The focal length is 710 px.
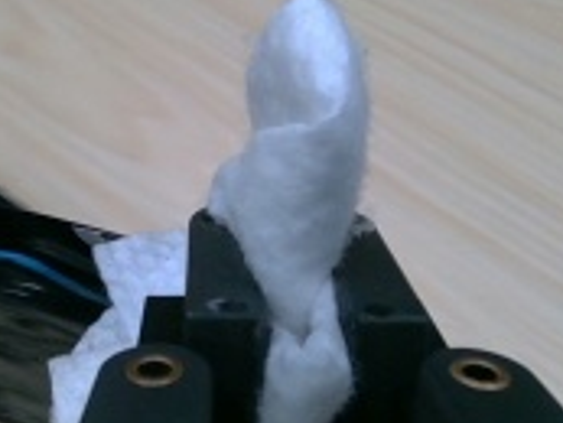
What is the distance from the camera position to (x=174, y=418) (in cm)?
6.2

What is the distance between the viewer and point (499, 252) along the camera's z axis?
221 millimetres

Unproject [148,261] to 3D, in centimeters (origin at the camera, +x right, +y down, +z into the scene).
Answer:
(-2.3, 0.9, 11.9)

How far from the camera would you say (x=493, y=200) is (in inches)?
9.26

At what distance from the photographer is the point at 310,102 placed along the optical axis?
0.280 ft

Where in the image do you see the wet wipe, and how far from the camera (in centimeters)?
(301, 157), 8.5 centimeters

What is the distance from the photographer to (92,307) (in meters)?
0.12

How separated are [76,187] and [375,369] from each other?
0.557 ft

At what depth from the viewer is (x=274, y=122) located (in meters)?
0.09

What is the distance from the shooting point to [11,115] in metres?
0.25

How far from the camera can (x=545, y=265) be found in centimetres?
21.9

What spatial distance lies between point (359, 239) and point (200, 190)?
13.7cm

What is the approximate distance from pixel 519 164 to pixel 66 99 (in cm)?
16.1

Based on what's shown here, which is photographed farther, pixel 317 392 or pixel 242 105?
pixel 242 105

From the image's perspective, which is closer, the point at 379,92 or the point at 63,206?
the point at 63,206

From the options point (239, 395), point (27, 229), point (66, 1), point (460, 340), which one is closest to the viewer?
point (239, 395)

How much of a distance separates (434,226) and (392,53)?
0.09m

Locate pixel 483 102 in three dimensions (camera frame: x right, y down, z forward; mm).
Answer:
(73, -40, 269)
